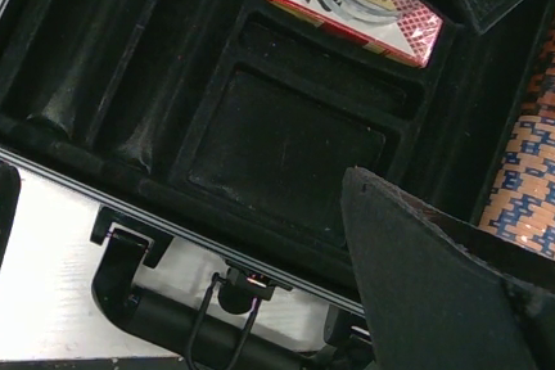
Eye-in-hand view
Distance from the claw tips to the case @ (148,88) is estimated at 15.1 cm.
